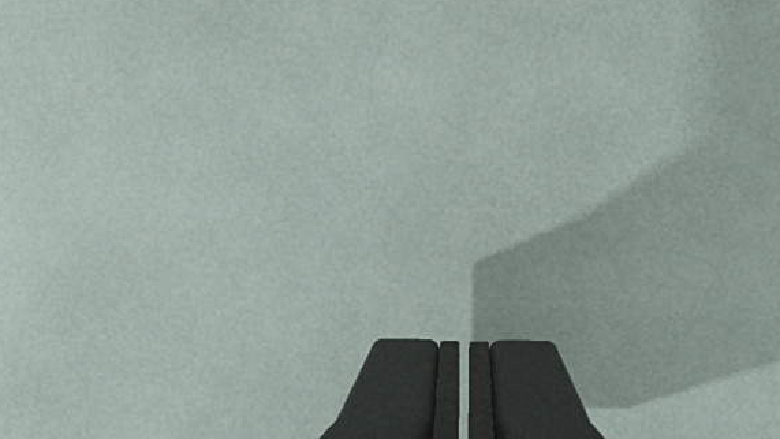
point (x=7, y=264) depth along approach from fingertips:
0.014 meters
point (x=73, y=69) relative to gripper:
left by 0.050 meters; up by 0.040 meters; forward by 0.015 meters
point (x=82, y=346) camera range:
0.134 meters
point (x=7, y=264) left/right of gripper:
left
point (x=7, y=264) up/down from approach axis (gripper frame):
up by 0.014 meters
